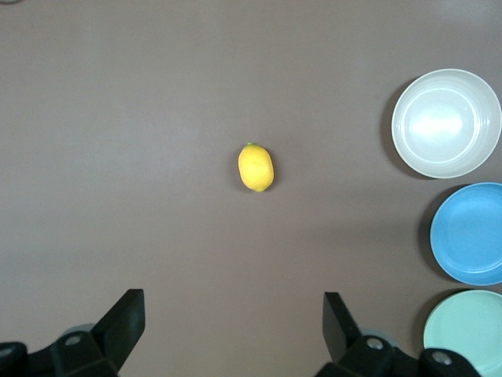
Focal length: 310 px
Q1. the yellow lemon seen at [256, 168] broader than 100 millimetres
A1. no

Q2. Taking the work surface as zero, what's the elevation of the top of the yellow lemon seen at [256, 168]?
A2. 62 millimetres

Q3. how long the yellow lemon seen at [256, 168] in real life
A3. 85 millimetres

